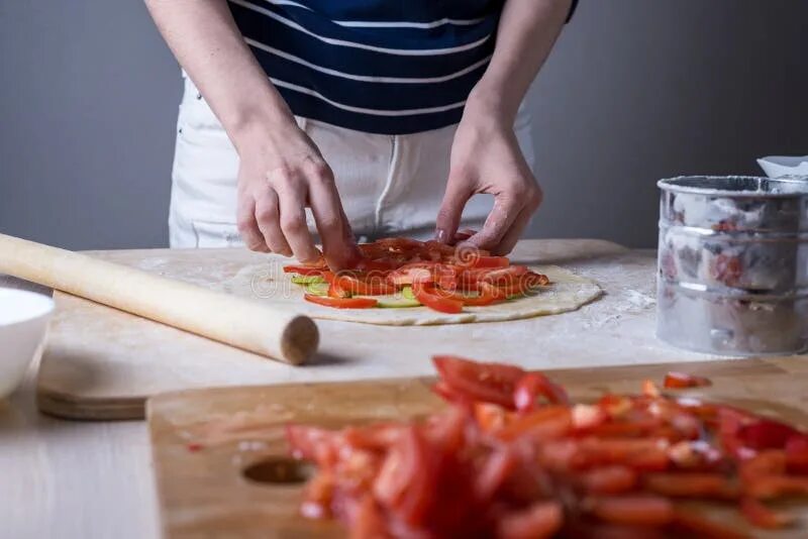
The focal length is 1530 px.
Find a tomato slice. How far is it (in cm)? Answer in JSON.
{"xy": [479, 379], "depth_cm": 102.7}
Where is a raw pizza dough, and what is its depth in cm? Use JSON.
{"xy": [513, 309], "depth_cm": 130.6}
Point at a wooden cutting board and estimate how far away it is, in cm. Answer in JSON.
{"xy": [180, 360], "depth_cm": 114.5}
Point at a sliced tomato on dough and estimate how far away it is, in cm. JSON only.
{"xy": [341, 302], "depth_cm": 130.9}
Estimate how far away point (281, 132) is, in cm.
134.8
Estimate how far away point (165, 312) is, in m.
1.211
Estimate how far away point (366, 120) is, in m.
1.529
